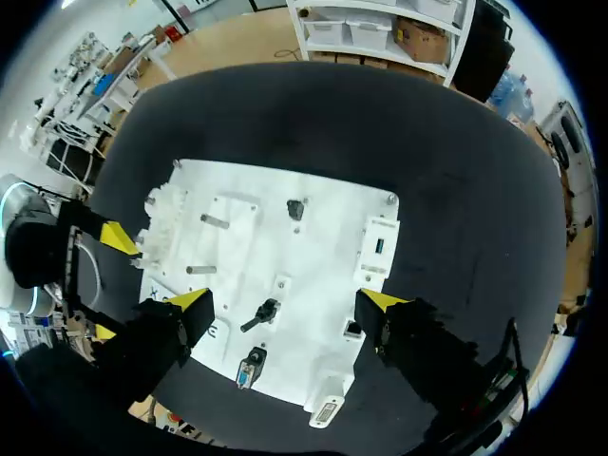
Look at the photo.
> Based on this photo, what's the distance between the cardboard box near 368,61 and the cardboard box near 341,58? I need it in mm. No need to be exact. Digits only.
197
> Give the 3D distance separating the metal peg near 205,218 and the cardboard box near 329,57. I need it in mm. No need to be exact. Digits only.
1570
